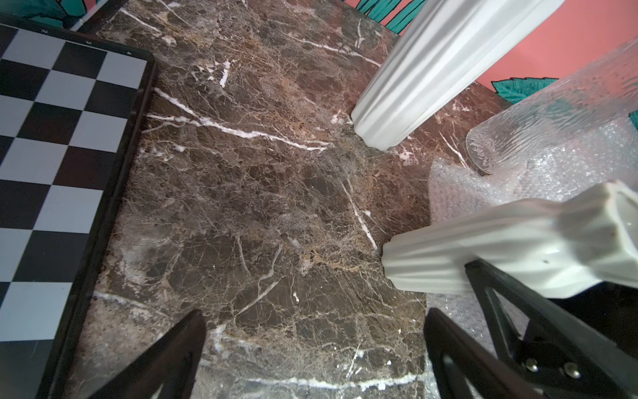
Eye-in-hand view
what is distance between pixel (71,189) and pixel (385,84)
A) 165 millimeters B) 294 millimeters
B
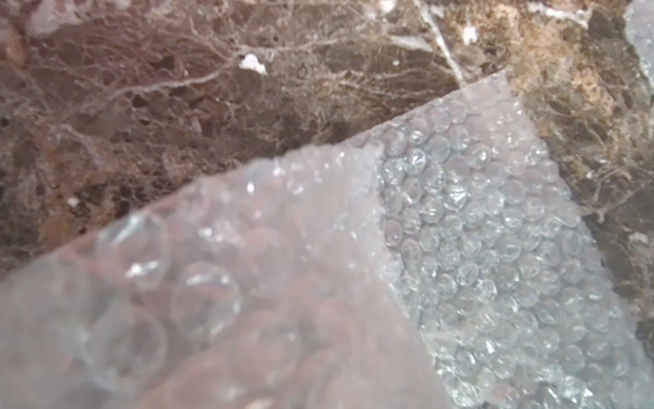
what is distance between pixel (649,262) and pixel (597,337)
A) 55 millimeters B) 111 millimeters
A
